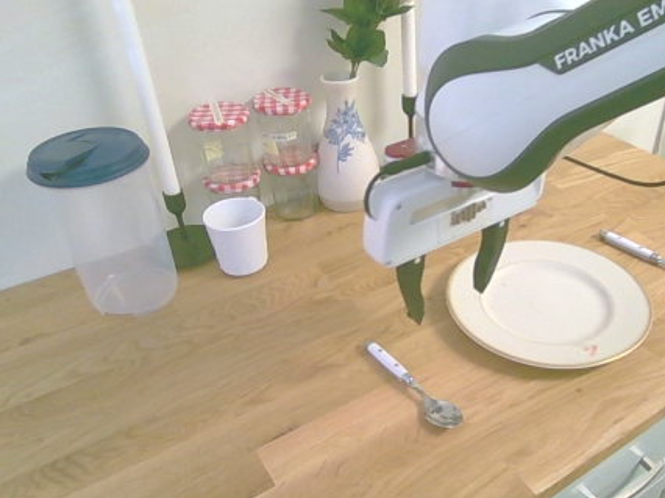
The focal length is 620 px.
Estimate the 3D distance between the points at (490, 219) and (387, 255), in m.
0.121
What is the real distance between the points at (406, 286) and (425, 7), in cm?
26.4
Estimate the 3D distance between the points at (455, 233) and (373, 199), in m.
0.100
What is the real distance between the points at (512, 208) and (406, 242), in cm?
12.9
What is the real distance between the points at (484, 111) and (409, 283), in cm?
26.7
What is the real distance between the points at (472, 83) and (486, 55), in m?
0.017
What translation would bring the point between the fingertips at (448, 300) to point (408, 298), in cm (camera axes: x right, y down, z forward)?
-4.4, -0.3, -3.2
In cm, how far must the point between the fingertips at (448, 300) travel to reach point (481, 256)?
5.9
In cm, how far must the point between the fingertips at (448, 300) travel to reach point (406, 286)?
6.7
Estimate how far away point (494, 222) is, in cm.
61.0
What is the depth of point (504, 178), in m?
0.387
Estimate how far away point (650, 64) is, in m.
0.312
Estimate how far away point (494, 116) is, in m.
0.363
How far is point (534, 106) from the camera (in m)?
0.351
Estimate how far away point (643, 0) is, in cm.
30.0
